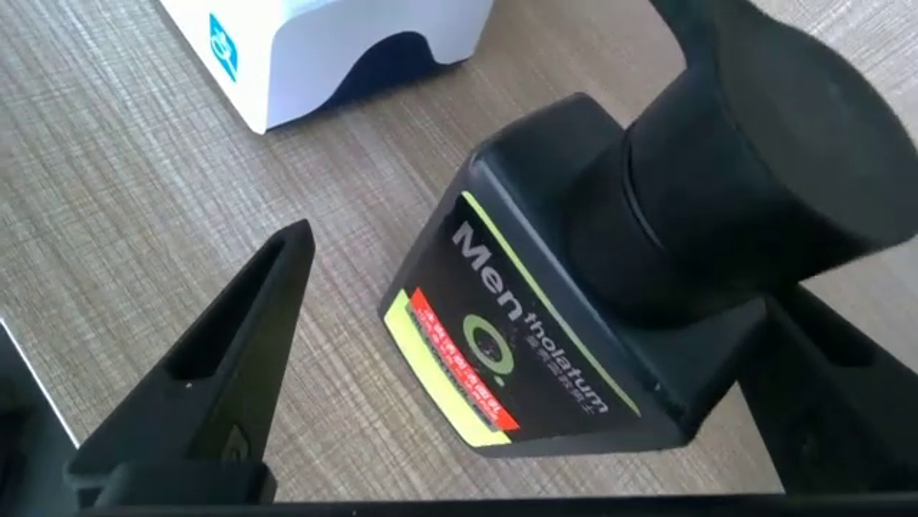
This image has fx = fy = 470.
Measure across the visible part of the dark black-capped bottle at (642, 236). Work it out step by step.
Actual span ≈ 6.0 cm
Endpoints: (531, 114), (747, 351)
Apparent span = sqrt((747 - 531)^2 + (351 - 114)^2) = 321 px
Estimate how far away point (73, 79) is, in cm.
16.7
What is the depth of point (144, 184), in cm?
16.2
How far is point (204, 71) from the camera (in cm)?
18.6
